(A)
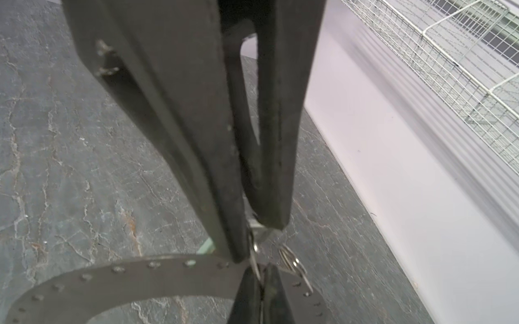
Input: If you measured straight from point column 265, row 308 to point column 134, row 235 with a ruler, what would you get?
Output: 29.7 cm.
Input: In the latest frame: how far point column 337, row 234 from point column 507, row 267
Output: 24.7 cm.
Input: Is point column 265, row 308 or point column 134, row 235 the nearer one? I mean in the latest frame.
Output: Point column 265, row 308.
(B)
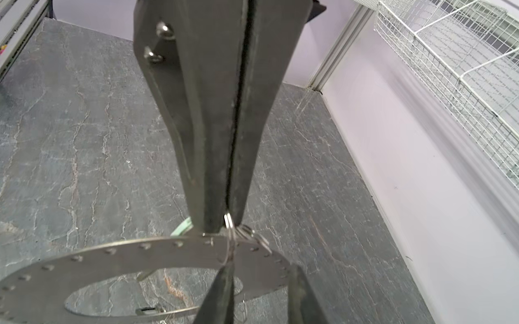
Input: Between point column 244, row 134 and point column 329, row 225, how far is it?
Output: 47.8 cm.
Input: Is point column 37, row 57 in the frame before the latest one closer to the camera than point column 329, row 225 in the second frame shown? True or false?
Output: True.
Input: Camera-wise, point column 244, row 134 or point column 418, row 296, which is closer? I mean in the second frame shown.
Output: Point column 244, row 134.
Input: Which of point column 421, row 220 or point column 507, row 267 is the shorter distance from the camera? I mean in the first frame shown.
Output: Point column 507, row 267.
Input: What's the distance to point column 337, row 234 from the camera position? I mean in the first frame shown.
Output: 50.9 cm.
